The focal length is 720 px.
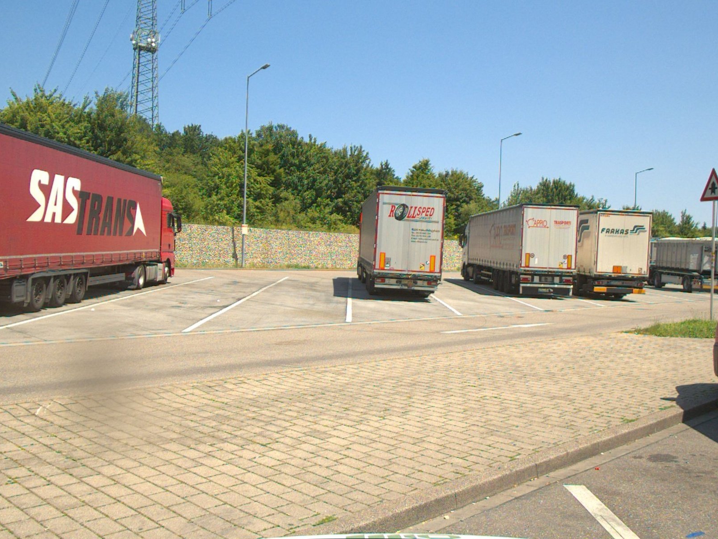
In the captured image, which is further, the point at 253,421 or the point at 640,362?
the point at 640,362

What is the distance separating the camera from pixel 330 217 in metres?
58.6

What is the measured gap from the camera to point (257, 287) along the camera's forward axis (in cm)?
3021

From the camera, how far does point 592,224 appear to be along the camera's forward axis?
33.6 metres

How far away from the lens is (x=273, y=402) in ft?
23.5

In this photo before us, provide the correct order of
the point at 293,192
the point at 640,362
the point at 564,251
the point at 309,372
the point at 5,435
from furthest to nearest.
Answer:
the point at 293,192 → the point at 564,251 → the point at 640,362 → the point at 309,372 → the point at 5,435

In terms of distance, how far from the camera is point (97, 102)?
44524 mm

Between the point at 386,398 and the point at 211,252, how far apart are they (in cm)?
4064

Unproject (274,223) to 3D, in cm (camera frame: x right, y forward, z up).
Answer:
(-619, 5332, 326)

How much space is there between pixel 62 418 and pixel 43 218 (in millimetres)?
12504

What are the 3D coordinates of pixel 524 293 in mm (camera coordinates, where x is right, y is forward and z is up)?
(7867, 34396, -1081)

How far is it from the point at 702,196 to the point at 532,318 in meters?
5.90

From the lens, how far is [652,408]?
24.6 feet

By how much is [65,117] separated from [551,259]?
29763 millimetres

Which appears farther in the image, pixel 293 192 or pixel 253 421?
pixel 293 192

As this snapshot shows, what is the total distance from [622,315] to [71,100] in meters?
35.8

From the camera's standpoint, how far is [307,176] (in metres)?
57.3

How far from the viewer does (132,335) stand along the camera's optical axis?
47.8 feet

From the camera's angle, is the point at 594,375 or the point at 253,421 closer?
the point at 253,421

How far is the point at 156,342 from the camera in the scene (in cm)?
1339

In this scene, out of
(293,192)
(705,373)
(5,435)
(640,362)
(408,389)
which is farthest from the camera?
(293,192)

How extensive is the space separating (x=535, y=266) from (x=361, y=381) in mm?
24862

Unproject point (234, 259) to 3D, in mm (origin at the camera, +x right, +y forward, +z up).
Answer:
(-8234, 48038, 599)
